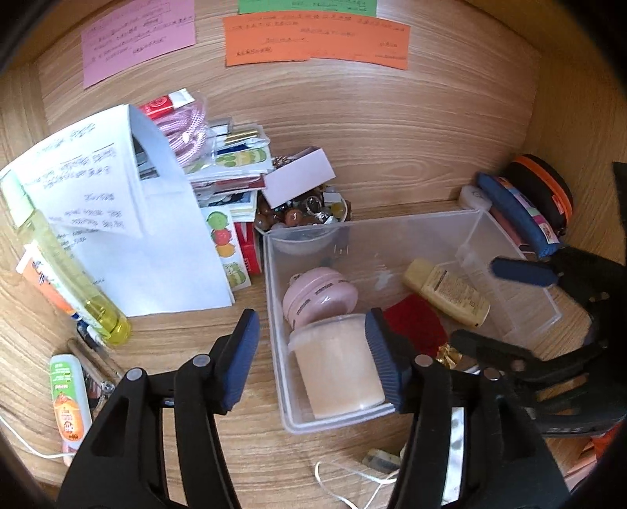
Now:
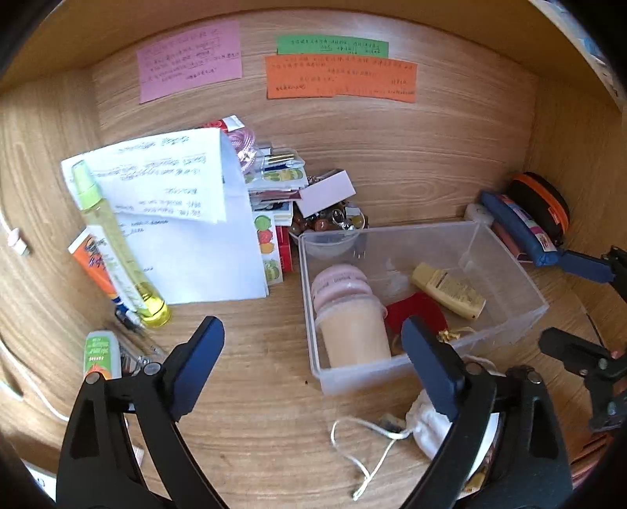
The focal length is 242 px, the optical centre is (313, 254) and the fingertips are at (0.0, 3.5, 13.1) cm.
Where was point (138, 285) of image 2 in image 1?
[89, 302]
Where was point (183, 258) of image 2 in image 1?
[133, 267]
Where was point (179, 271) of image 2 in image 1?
[132, 282]
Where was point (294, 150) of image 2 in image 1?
[259, 126]
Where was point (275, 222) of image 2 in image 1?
[233, 219]
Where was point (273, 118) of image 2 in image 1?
[233, 89]
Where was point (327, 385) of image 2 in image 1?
[305, 430]
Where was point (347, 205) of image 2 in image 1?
[325, 190]
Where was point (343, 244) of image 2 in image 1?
[321, 239]
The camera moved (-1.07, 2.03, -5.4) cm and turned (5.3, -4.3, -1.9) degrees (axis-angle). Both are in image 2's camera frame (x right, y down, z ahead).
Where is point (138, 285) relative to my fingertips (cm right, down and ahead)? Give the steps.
Same point in image 1: (89, 302)
Lens distortion: too large to triangulate
Depth by eye: about 21.7 cm
Right of the camera: about -19.7 cm
Down from the camera: about 3.5 cm
From the fingertips = (right, down, depth) - fingertips = (-19.7, 3.5, 21.7) - (0.0, 3.5, 13.1) = (-19.7, 0.0, 8.6) cm
Between the fingers? no
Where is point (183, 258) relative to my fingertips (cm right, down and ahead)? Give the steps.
Same point in image 1: (133, 267)
Lens distortion: too large to triangulate
Depth by eye: about 24.3 cm
Right of the camera: about -14.5 cm
Down from the camera: about 0.4 cm
From the fingertips = (right, down, depth) - fingertips = (-14.5, 0.4, 24.3) - (0.0, 3.5, 13.1) = (-14.5, -3.1, 11.2) cm
Between the fingers? no
